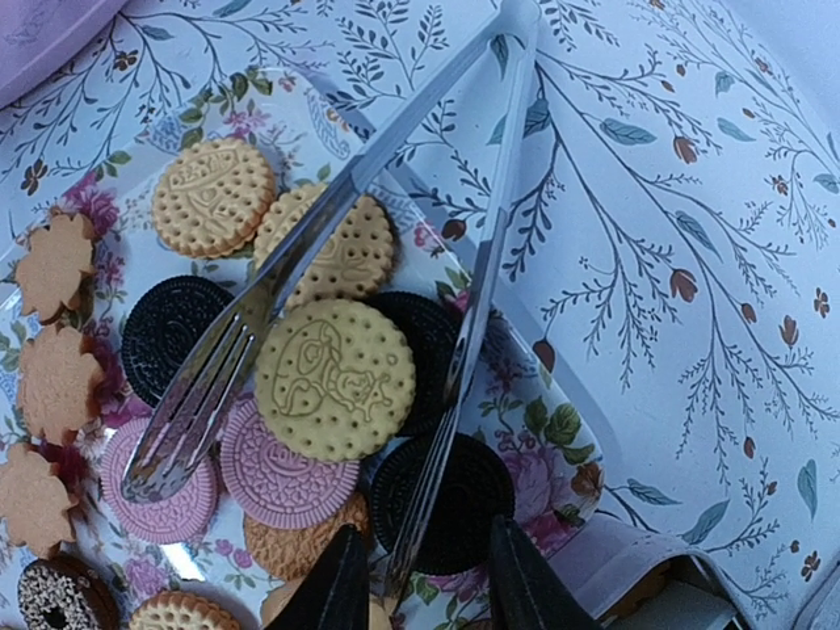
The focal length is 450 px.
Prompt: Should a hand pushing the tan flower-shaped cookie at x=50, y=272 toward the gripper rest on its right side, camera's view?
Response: no

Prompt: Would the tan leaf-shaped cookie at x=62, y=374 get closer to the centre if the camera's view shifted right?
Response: no

